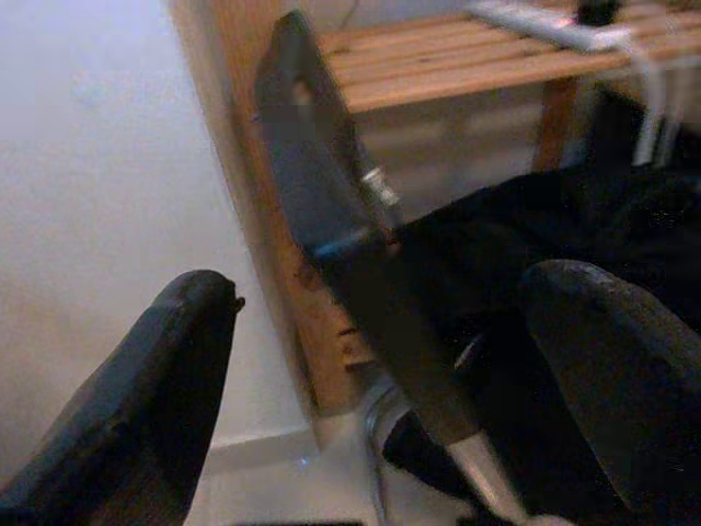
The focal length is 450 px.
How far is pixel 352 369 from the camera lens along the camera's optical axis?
2.861 ft

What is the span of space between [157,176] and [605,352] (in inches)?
18.74

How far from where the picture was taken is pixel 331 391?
0.830 meters

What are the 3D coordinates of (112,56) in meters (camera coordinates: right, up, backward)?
(-0.212, 0.179, -0.397)

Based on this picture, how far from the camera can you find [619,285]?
77mm

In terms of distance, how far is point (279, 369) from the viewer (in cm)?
68.6

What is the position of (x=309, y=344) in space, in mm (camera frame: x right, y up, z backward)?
(-68, -146, -747)

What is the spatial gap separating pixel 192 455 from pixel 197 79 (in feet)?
1.411

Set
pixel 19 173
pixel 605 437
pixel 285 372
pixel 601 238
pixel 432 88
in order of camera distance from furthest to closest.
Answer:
1. pixel 285 372
2. pixel 432 88
3. pixel 19 173
4. pixel 601 238
5. pixel 605 437

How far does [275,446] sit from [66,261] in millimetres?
472

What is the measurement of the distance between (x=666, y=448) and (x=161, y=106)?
46.3 cm

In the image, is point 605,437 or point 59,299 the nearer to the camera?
point 605,437

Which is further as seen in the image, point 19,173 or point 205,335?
point 19,173

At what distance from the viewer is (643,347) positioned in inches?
2.61

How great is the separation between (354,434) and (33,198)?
25.45 inches

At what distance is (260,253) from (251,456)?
42.4 centimetres

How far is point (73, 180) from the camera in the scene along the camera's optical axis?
0.459 meters

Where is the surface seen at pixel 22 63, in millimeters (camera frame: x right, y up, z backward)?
(-286, 169, -390)

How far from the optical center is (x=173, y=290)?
83mm

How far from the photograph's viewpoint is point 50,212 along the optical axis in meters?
0.476

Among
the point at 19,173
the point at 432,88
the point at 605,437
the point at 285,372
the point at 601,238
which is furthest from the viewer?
the point at 285,372

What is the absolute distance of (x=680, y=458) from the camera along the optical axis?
0.204ft

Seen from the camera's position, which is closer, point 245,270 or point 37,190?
point 37,190
